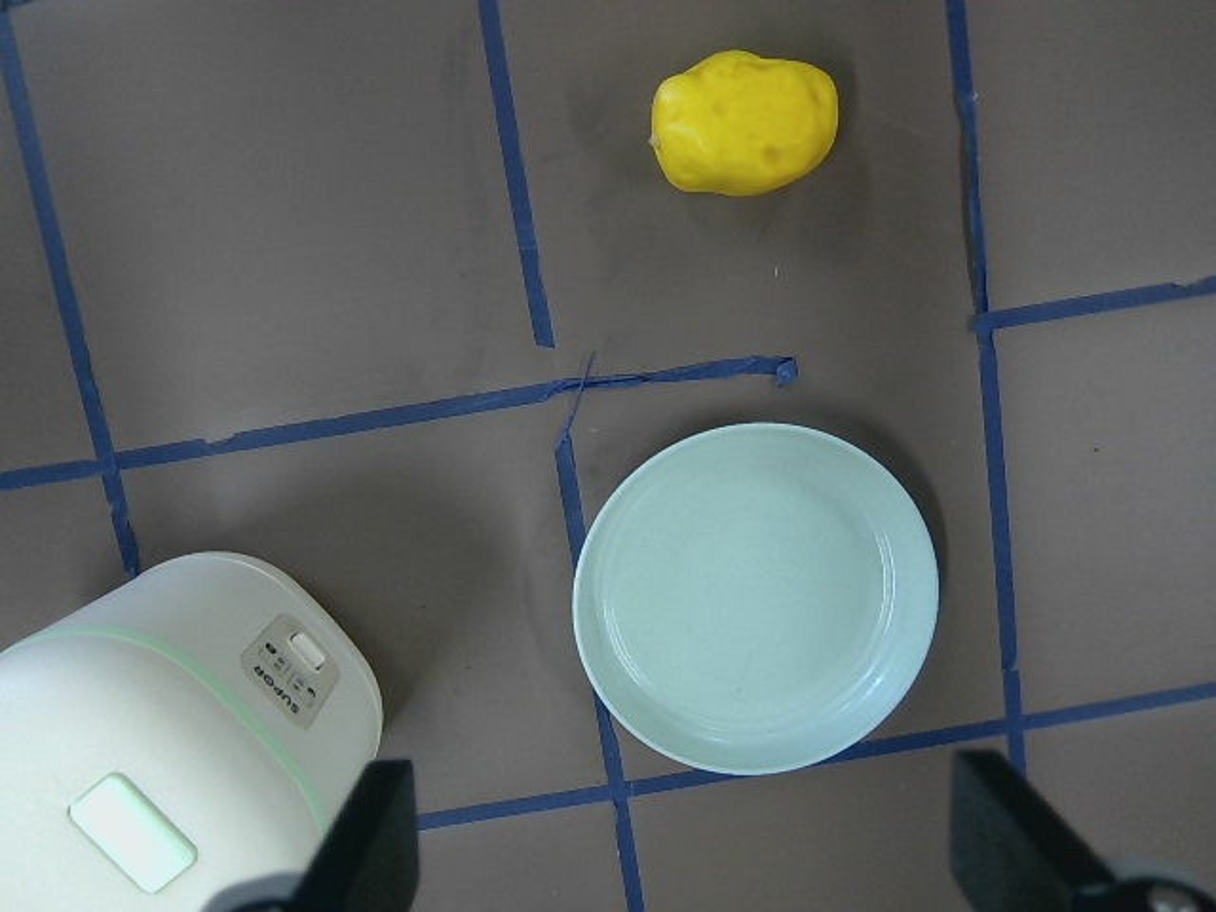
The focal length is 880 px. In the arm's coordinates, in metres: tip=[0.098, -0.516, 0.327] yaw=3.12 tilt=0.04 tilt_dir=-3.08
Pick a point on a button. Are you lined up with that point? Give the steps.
Button: pixel (306, 646)
Where the gripper would land: (615, 501)
Gap right in the picture ≈ -0.150 m
Gap up in the picture ≈ -0.058 m
Picture right, in the arm's axes = (cos(yaw), sin(yaw)) = (cos(3.12), sin(3.12)) = (-1.000, 0.022)
Picture up, in the arm's axes = (-sin(yaw), cos(yaw)) = (-0.022, -1.000)
Move = gap right * picture right + gap up * picture up = -0.150 * (-1.000, 0.022) + (-0.058) * (-0.022, -1.000) = (0.151, 0.055) m
New position = tip + move = (0.098, -0.516) + (0.151, 0.055) = (0.249, -0.461) m
Length of the move = sqrt(0.151^2 + 0.055^2) = 0.161 m
Lined up (within 0.02 m)? 0.161 >= 0.02, so no
